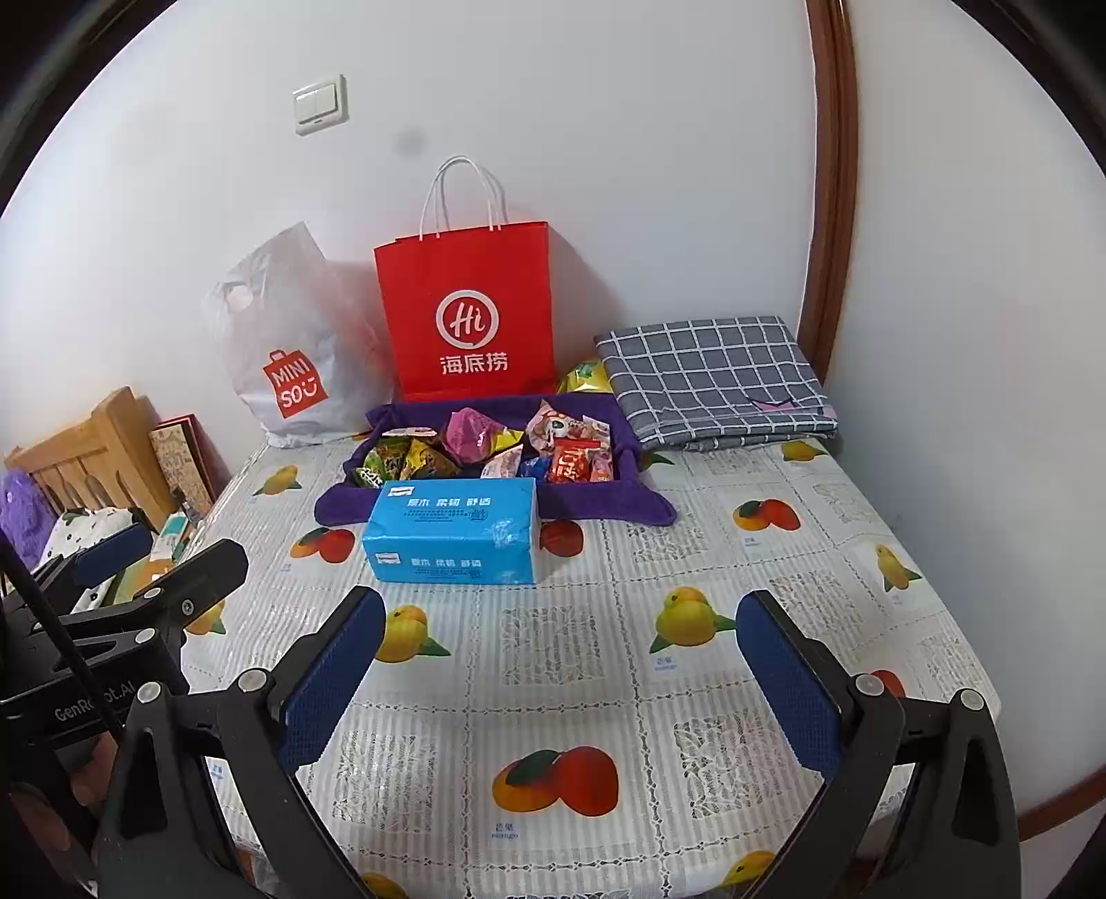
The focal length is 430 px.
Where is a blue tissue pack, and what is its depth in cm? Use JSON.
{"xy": [435, 529], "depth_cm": 35.2}
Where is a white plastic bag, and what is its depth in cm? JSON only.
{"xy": [305, 357], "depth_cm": 49.8}
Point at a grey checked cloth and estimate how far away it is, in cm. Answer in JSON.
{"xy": [700, 385], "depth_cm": 59.3}
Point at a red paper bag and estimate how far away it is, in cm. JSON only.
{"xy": [466, 298], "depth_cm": 51.2}
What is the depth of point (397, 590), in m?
0.368
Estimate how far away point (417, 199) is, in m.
0.508
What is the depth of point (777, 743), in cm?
23.3
